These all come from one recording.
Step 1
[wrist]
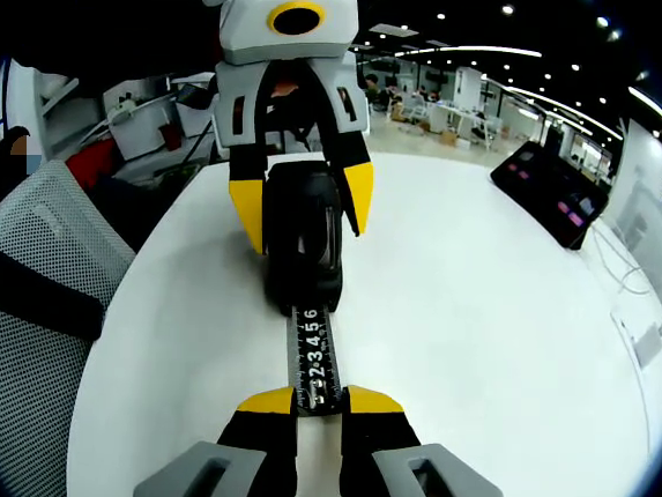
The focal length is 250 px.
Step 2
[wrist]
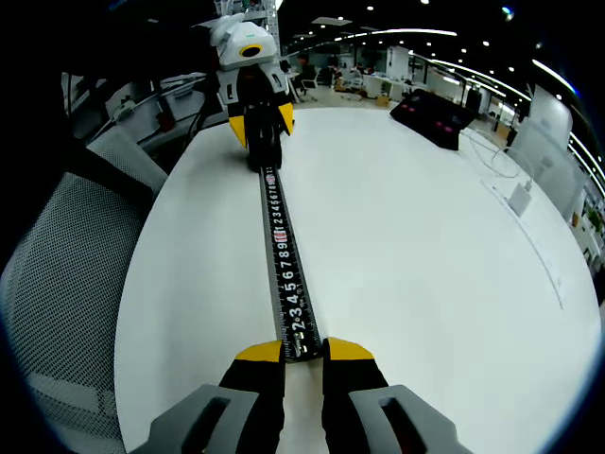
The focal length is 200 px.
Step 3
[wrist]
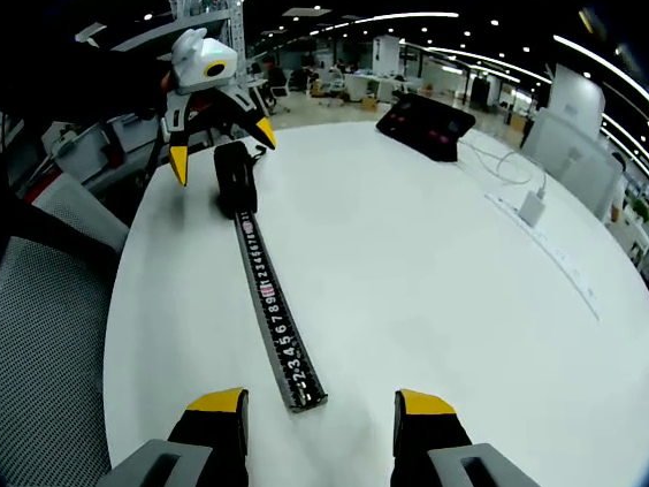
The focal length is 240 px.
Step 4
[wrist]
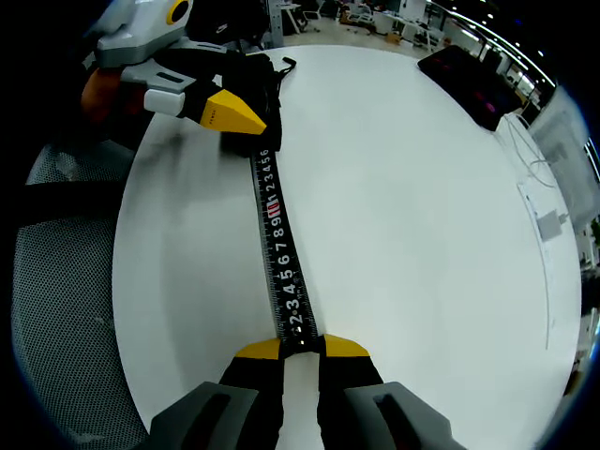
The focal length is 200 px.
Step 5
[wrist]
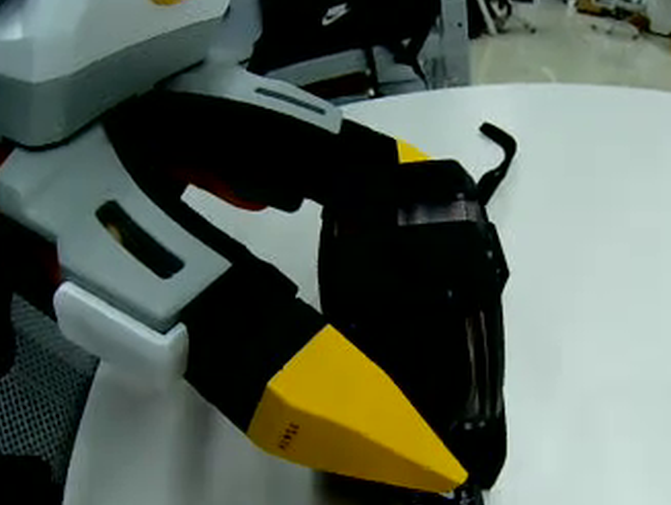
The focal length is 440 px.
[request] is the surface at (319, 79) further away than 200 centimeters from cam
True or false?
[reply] false
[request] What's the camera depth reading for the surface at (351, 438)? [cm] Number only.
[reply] 8.6
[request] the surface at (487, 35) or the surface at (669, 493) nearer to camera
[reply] surface at (669, 493)
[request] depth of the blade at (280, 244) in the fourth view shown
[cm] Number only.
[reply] 12.9
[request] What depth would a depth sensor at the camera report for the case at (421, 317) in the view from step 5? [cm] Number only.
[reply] 10.2
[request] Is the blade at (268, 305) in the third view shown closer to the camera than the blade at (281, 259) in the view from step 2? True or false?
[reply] false
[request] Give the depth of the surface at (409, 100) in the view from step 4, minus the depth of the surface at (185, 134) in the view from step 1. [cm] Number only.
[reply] -73.3
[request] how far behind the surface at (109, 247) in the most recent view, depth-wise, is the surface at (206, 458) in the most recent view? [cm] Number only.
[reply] 7.3
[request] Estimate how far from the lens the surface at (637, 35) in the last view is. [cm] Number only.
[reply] 280.7
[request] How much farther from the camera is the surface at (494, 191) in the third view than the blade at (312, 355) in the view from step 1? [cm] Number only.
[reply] 25.6
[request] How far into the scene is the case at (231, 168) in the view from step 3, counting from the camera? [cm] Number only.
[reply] 27.3
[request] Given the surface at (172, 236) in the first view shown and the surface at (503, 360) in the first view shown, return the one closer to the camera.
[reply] surface at (503, 360) in the first view shown
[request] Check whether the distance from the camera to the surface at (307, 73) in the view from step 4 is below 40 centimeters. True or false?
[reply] true
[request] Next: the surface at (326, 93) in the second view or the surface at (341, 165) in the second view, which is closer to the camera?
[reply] surface at (341, 165) in the second view
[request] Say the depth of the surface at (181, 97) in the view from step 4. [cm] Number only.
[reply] 9.7
